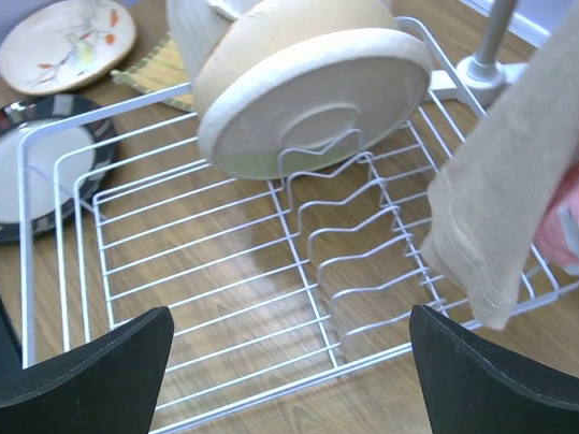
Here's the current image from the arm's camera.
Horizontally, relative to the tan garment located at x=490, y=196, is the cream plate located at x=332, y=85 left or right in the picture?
left
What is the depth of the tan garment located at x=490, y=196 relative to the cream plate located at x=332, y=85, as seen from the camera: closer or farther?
closer
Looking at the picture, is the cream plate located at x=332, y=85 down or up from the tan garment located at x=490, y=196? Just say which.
up
